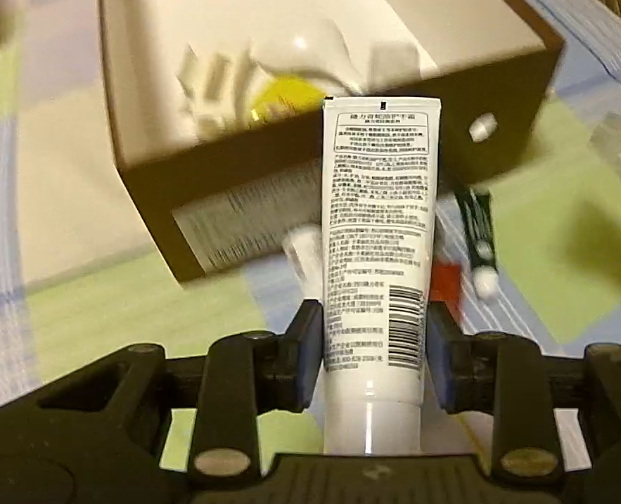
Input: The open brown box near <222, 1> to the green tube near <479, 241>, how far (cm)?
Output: 33.5
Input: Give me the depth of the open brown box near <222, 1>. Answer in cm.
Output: 46.3
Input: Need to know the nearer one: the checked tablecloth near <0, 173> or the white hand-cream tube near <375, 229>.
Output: white hand-cream tube
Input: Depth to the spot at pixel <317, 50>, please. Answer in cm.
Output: 39.1
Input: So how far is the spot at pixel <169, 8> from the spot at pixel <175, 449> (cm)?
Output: 39.5
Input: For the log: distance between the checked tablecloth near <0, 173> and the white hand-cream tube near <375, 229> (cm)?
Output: 35.8
